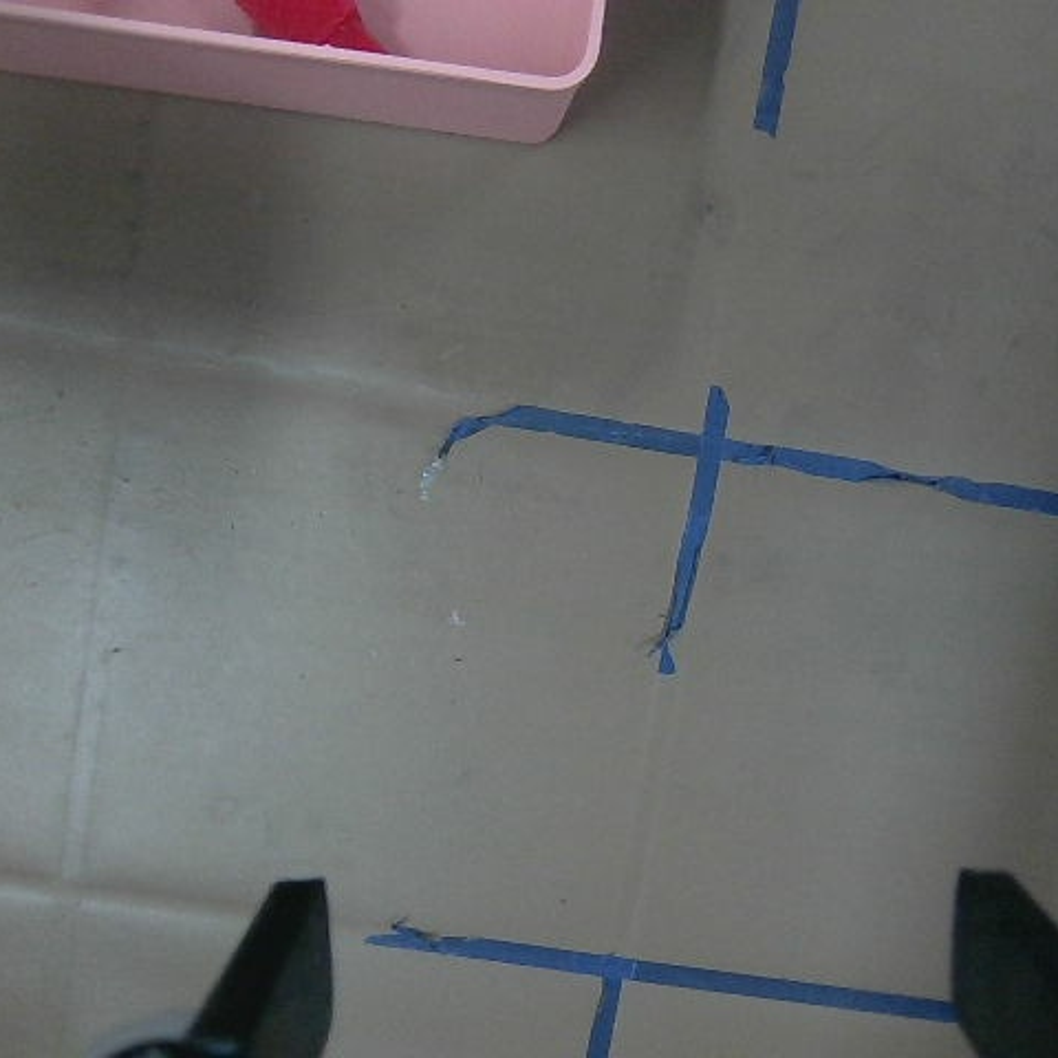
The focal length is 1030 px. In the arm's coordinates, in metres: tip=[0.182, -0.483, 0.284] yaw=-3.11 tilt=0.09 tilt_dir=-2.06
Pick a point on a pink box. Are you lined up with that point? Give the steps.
Pink box: at (155, 49)
Where the gripper would land: (560, 638)
Error right in the image: about -0.137 m
Error up in the image: about 0.220 m
Image right, in the arm's axes = (cos(yaw), sin(yaw)) = (cos(-3.11), sin(-3.11)) = (-1.000, -0.032)
Image up, in the arm's axes = (-sin(yaw), cos(yaw)) = (0.032, -1.000)
Move = error right * image right + error up * image up = -0.137 * (-1.000, -0.032) + 0.220 * (0.032, -1.000) = (0.144, -0.216) m
Goal = tip + move = (0.182, -0.483) + (0.144, -0.216) = (0.326, -0.699) m
Distance to move = sqrt(0.144^2 + (-0.216)^2) = 0.260 m
Lined up (within 0.02 m)? 0.260 >= 0.02, so no
